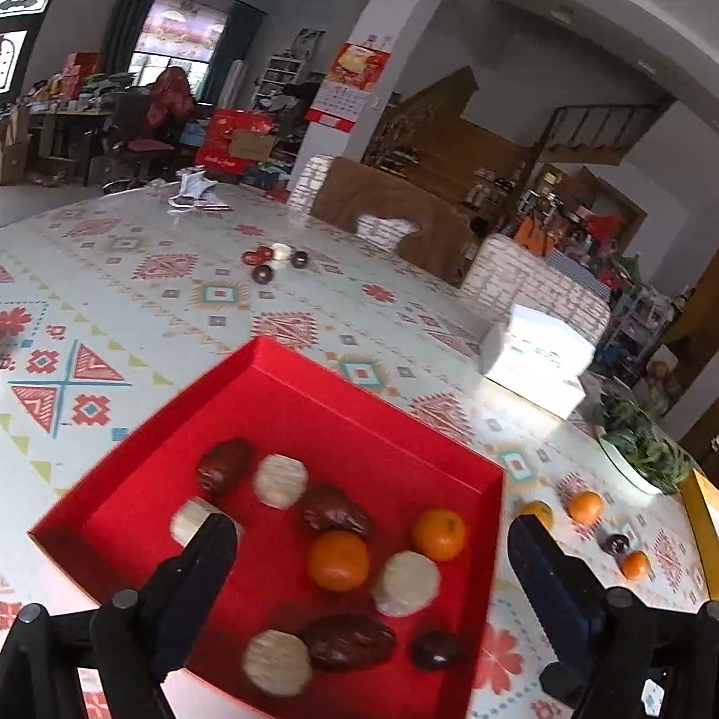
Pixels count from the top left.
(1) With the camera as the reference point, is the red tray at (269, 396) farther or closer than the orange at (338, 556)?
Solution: farther
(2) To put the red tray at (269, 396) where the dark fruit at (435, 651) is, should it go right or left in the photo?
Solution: right
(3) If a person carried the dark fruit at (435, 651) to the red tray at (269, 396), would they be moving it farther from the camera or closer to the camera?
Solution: farther
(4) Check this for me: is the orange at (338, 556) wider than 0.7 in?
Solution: yep
